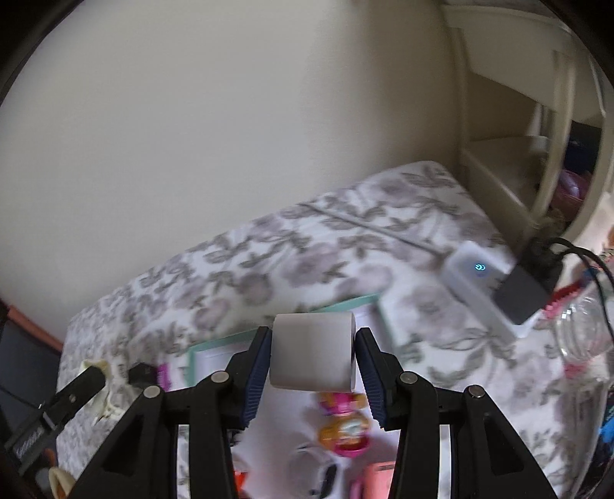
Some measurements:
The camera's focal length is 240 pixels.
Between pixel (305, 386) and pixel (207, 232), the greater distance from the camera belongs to pixel (207, 232).
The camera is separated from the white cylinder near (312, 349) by 4.5 inches.
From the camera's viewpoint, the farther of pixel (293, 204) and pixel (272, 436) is pixel (293, 204).
